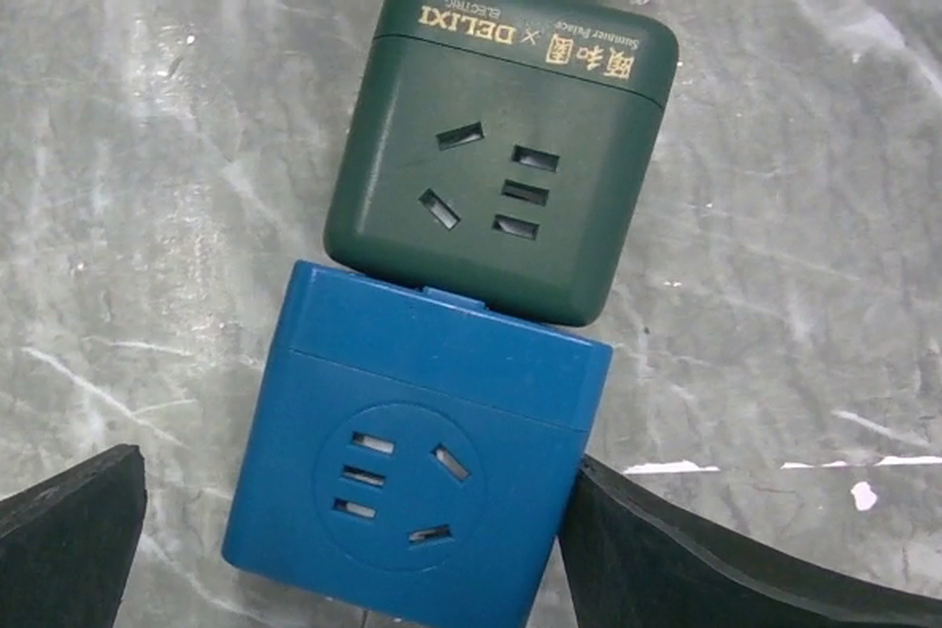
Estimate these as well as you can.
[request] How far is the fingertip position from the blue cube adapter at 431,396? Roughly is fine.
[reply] 3 cm.
